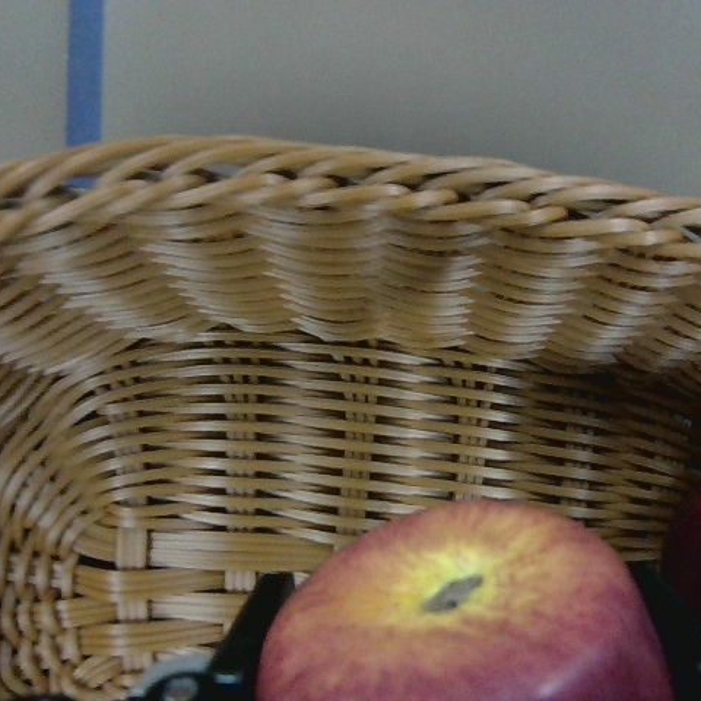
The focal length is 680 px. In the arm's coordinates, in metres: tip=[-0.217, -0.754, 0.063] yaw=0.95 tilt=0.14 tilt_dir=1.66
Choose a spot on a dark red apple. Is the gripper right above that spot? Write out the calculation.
Dark red apple: at (489, 599)
Going straight down, the gripper lands at: (453, 596)
Offset right in the image ≈ 0.003 m
Offset up in the image ≈ 0.010 m
Image right, in the arm's axes = (cos(yaw), sin(yaw)) = (cos(0.95), sin(0.95)) = (0.582, 0.813)
Image up, in the arm's axes = (-sin(yaw), cos(yaw)) = (-0.813, 0.582)
Move = offset right × image right + offset up × image up = 0.003 × (0.582, 0.813) + 0.010 × (-0.813, 0.582) = (-0.006, 0.008) m
New position = tip + move = (-0.217, -0.754) + (-0.006, 0.008) = (-0.223, -0.746) m
Distance to move = √((-0.006)² + 0.008²) = 0.010 m
Lined up (within 0.02 m)? 0.010 < 0.02, so yes
